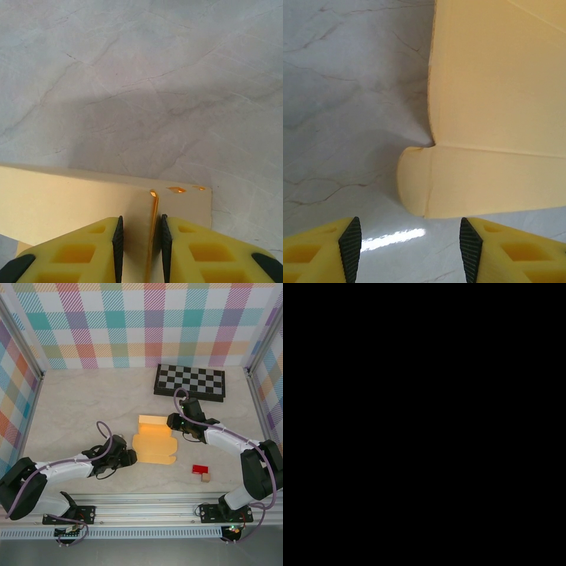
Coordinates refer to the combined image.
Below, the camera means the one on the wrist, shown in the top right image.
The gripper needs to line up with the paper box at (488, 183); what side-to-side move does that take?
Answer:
right: 52 millimeters
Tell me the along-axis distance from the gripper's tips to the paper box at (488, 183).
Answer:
56 millimeters
